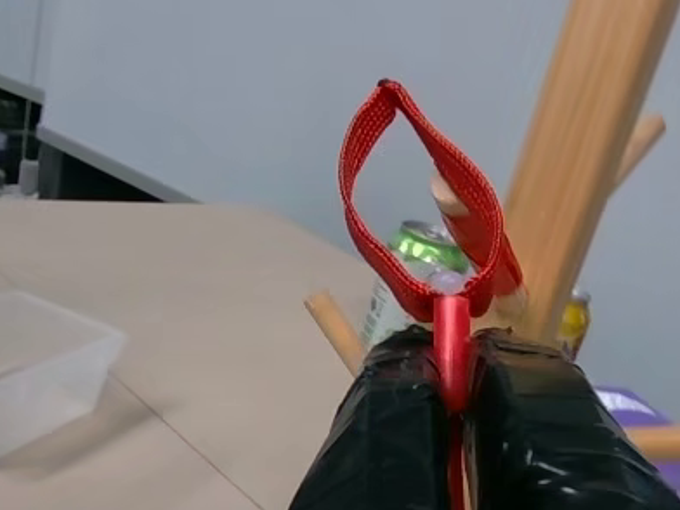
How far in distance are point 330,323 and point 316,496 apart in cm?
15.0

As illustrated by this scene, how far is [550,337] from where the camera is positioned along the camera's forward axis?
0.169 metres

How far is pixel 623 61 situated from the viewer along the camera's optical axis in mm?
153

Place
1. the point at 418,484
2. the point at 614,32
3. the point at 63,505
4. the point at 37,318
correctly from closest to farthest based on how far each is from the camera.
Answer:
the point at 418,484
the point at 614,32
the point at 63,505
the point at 37,318

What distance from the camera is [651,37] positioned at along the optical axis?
0.155 metres

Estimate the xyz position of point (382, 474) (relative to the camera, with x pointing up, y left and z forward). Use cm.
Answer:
(-2.0, -0.4, 6.0)

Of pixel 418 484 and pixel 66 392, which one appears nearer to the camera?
pixel 418 484

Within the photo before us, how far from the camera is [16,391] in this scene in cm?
30.9

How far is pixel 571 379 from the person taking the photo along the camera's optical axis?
7.4cm

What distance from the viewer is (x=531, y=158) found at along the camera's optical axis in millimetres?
166

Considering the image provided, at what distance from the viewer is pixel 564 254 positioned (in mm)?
163

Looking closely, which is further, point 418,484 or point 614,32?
point 614,32

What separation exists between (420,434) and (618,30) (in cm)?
12.4

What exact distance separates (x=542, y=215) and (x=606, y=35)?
4.3 cm

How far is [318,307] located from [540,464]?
0.157m

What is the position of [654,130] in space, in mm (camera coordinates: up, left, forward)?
(37, -95, 202)

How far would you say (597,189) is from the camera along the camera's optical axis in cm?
15.9

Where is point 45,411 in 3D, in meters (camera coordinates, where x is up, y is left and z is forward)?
(-0.077, 0.144, 0.337)

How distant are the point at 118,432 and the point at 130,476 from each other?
3.9cm

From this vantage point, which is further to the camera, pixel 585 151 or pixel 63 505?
pixel 63 505

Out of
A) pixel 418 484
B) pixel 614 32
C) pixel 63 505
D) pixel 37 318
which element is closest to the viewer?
pixel 418 484

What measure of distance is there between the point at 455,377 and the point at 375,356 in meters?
0.010

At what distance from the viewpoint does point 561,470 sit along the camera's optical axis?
6.0 cm
